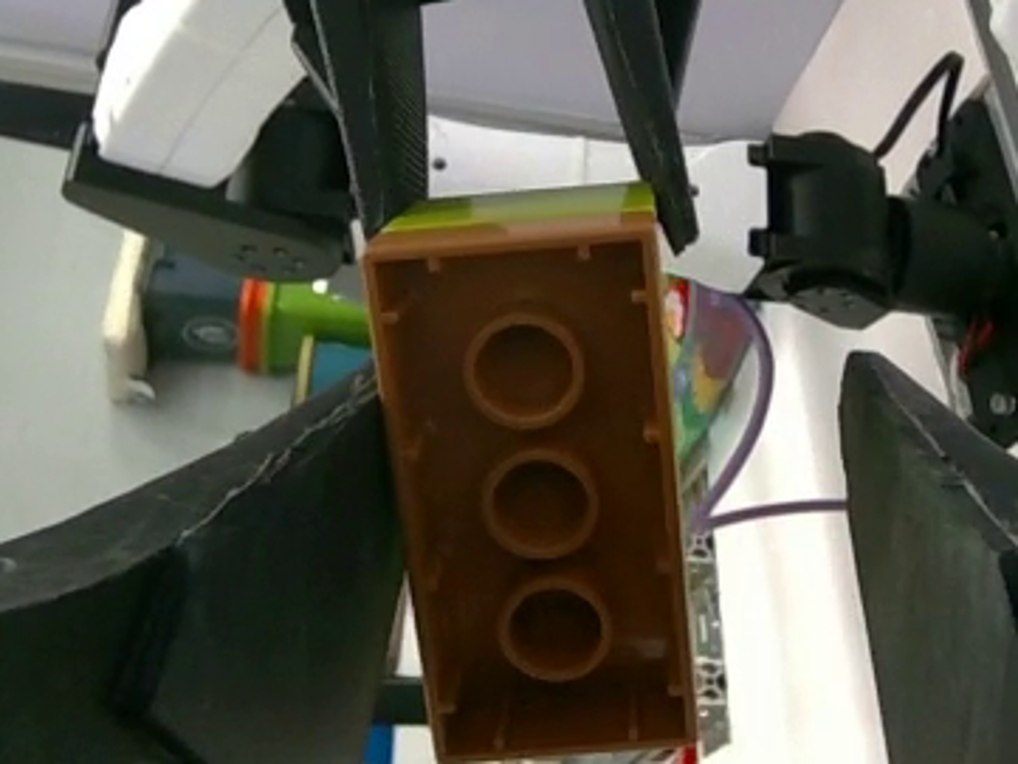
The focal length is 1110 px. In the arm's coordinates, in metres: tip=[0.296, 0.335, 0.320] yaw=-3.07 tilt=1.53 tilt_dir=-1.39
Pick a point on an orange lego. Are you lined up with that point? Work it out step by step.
Orange lego: pixel (517, 305)
Where the gripper would land if it went straight down: right of the image
Offset right in the image ~ 0.020 m (measured parallel to the ground, though from here the point appears left of the landing spot)
Offset up in the image ~ -0.005 m
Image right, in the arm's axes = (cos(yaw), sin(yaw)) = (cos(-3.07), sin(-3.07)) = (-0.997, -0.072)
Image up, in the arm's axes = (-sin(yaw), cos(yaw)) = (0.072, -0.997)
Move = offset right * image right + offset up * image up = 0.020 * (-0.997, -0.072) + (-0.005) * (0.072, -0.997) = (-0.020, 0.004) m
Goal = tip + move = (0.296, 0.335) + (-0.020, 0.004) = (0.276, 0.339) m
Distance to move = sqrt((-0.020)**2 + 0.004**2) = 0.02040 m
Lined up (within 0.02 m)? 0.02040 >= 0.02, so no
